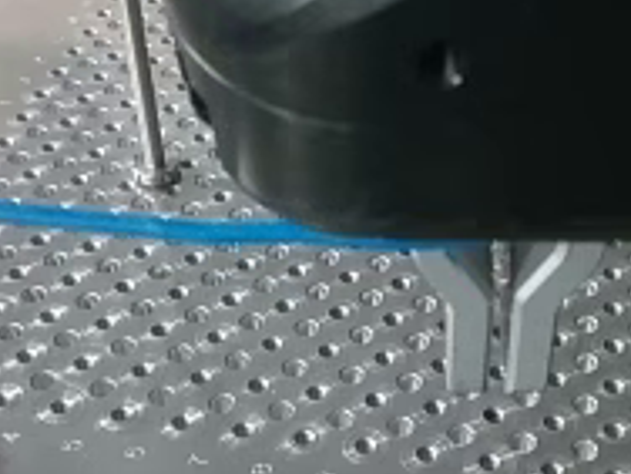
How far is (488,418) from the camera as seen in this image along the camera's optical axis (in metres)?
0.34

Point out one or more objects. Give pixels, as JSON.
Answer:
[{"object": "blue cable", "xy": [35, 213]}]

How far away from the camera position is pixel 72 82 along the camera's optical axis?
1.649 ft

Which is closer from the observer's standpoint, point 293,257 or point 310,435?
point 310,435

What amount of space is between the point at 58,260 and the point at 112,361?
65 millimetres

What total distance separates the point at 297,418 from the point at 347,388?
0.070 ft

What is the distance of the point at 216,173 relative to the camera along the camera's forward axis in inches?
17.44

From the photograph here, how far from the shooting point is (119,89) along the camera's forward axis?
498mm

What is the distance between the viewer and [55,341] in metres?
0.36

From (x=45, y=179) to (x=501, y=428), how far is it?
0.731 ft

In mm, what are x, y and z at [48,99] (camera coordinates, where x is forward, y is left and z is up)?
(489, 121, 62)

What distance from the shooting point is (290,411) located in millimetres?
338

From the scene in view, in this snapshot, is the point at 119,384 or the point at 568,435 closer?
the point at 568,435

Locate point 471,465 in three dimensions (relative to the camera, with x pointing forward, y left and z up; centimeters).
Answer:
(31.6, -4.9, -7.2)

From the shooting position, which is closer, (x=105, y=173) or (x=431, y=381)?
(x=431, y=381)

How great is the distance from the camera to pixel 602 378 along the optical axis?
13.54 inches

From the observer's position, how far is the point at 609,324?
364mm

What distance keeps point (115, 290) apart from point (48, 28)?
210 mm
